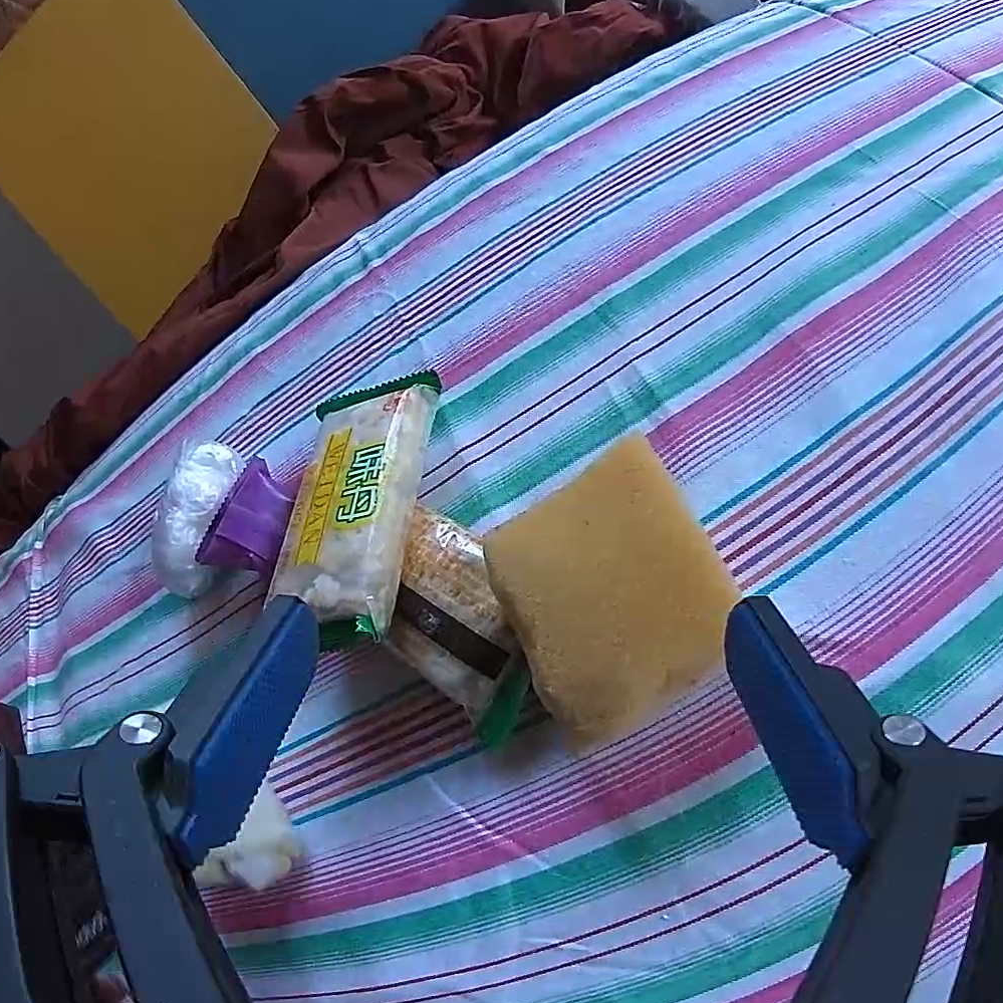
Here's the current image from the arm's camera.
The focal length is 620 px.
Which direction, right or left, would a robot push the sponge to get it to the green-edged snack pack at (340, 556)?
Left.
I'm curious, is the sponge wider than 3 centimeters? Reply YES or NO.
YES.
